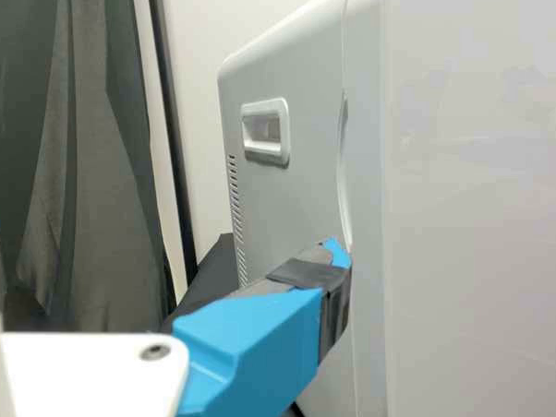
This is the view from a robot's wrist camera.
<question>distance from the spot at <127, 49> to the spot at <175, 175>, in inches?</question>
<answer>12.8in.</answer>
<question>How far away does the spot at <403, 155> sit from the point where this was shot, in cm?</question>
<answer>19.2cm.</answer>
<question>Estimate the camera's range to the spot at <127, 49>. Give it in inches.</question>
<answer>34.8in.</answer>
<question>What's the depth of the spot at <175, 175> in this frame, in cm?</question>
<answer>108.4cm.</answer>
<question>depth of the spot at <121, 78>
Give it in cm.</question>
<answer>89.1cm.</answer>
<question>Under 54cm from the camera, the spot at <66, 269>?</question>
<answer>No.</answer>
